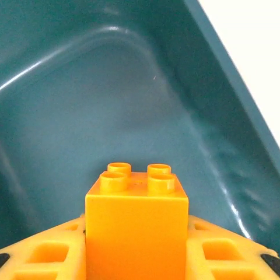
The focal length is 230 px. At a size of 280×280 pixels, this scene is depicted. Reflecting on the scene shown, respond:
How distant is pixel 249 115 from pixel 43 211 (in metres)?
0.15

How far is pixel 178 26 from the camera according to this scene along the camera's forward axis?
0.12 metres

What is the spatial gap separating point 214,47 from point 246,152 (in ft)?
0.18

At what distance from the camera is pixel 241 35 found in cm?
16.3

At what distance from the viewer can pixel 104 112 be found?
16.2 cm

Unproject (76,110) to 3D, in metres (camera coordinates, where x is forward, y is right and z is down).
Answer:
(0.162, -0.045, -0.021)

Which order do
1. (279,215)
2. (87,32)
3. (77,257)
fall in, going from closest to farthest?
(77,257)
(279,215)
(87,32)

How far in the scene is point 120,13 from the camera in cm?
14.3

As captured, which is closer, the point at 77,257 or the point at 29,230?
the point at 77,257

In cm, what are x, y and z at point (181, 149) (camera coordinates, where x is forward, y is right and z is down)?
(16.2, 2.9, 0.7)

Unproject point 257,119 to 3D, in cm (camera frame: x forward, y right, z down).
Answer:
(9.8, 5.0, -0.9)

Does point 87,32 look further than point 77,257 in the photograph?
Yes

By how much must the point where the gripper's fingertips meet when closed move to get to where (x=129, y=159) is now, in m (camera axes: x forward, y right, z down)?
(0.070, -0.006, -0.022)

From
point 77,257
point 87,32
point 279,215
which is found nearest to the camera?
point 77,257

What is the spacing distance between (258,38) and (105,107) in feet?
0.39

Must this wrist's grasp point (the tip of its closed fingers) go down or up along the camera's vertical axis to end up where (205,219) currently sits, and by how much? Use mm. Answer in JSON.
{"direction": "down", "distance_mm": 20}

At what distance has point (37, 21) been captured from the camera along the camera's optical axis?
0.430 feet

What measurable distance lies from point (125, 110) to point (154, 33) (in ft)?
0.17

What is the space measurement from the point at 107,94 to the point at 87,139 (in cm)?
3.4

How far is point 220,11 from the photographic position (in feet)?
0.54

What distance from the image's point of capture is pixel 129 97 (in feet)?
0.53

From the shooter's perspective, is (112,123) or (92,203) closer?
(92,203)

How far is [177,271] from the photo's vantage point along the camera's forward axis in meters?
0.06

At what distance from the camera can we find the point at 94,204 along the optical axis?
0.07 m

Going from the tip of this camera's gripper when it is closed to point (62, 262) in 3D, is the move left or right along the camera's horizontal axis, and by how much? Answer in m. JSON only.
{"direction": "left", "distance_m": 0.018}

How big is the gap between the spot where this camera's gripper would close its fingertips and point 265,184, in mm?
70
